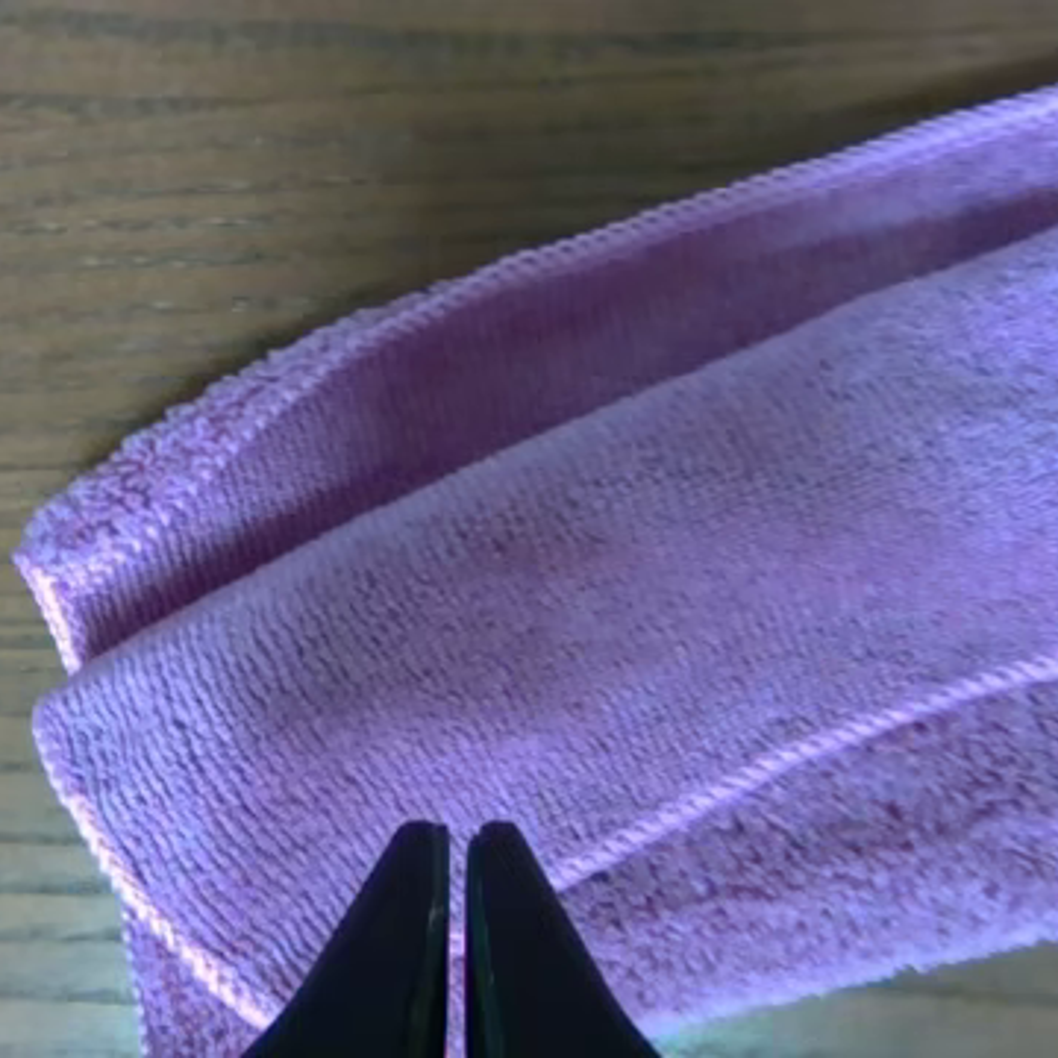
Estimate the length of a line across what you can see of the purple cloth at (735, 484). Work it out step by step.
Physical size ~ 12.2 cm
Endpoints: (670, 207), (854, 982)
Apparent size = sqrt((854 - 670)**2 + (982 - 207)**2) = 797 px
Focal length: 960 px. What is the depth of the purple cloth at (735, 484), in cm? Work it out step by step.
Depth = focal length * physical size / apparent size = 960 * 12.2 / 797 = 14.7 cm
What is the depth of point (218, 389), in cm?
14.9
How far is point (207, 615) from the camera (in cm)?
14.1
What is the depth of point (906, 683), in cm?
14.5
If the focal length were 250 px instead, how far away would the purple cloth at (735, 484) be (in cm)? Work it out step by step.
Depth = focal length * physical size / apparent size = 250 * 12.2 / 797 = 3.8 cm
